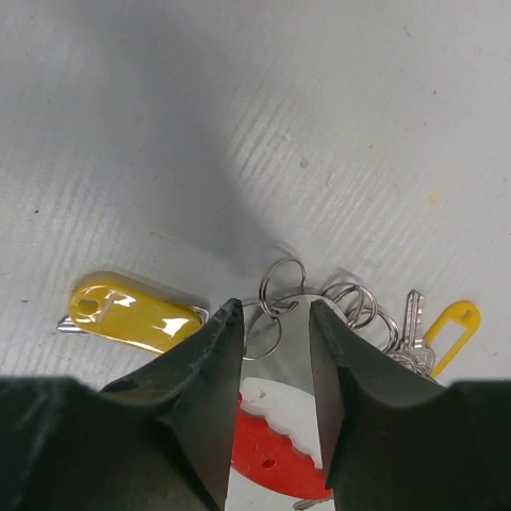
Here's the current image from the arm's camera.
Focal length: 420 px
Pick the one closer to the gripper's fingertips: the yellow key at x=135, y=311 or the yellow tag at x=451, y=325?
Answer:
yellow key
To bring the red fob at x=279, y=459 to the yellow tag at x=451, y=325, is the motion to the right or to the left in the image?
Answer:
right
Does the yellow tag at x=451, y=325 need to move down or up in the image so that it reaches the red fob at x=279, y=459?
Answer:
down
